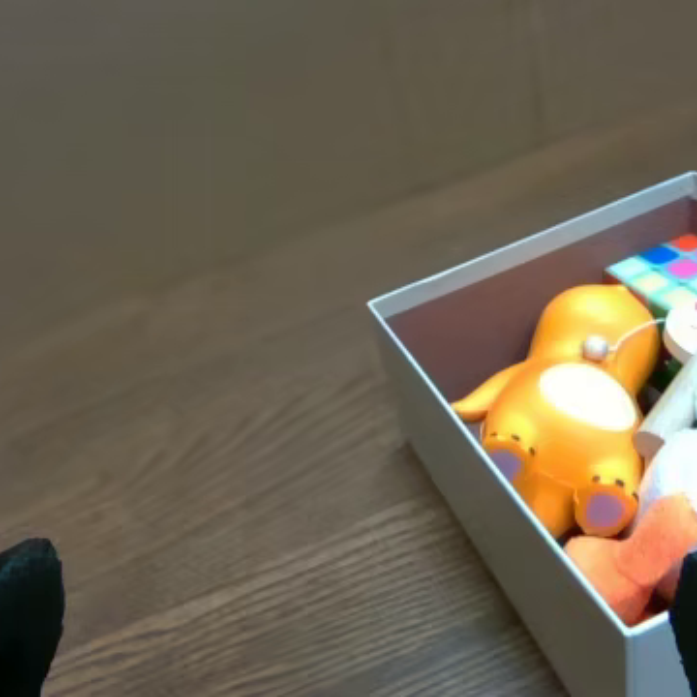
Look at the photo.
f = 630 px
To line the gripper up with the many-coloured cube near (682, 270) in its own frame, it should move 15.8cm to the right and 3.1cm down.
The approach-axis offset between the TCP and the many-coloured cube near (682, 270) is 23.4cm.
